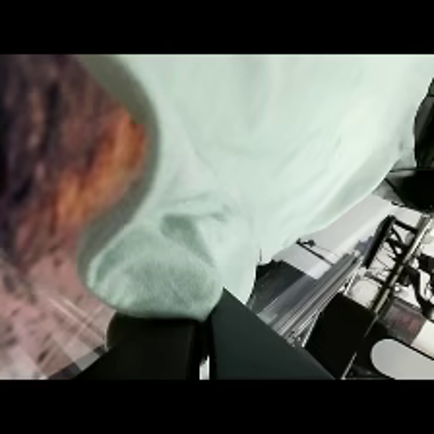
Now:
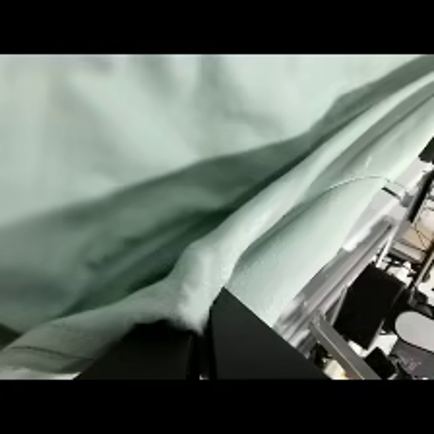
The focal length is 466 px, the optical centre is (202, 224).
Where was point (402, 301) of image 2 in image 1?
[375, 331]
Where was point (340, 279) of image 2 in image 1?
[311, 303]
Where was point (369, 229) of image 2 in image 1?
[338, 256]
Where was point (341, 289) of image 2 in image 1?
[313, 314]
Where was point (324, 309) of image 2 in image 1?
[297, 331]
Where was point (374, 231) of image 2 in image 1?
[340, 263]
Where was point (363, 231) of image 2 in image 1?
[334, 255]
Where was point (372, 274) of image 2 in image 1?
[342, 303]
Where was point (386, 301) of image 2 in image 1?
[359, 331]
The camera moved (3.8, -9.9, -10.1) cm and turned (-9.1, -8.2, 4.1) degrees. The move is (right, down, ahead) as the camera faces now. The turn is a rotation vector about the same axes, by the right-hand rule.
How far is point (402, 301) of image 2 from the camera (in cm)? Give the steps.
Same point in image 1: (375, 331)
Lens distortion: small
Without the rotation = (375, 331) rotated by (9.1, 8.2, -4.1) degrees = (456, 244)
Disparity in y = 244 − 301 = -57 px
Pixels from centre = 244 − 224 = 20 px
Depth = (focal length × move down − pixels from centre × move ahead) / disparity = (466 × (-9.9) − 20 × (-10.1)) / (-57) = (-4613.4 − (-202)) / (-57) = -4411.4 / (-57) = 77.4 cm
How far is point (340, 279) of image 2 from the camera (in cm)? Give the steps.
Same point in image 1: (311, 303)
Lens distortion: small
Without the rotation = (311, 303) rotated by (9.1, 8.2, -4.1) degrees = (385, 219)
Disparity in y = 219 − 279 = -60 px
Pixels from centre = 219 − 224 = -5 px
Depth = (focal length × move down − pixels from centre × move ahead) / disparity = (466 × (-9.9) − (-5) × (-10.1)) / (-60) = (-4613.4 − 50.5) / (-60) = -4663.9 / (-60) = 77.7 cm
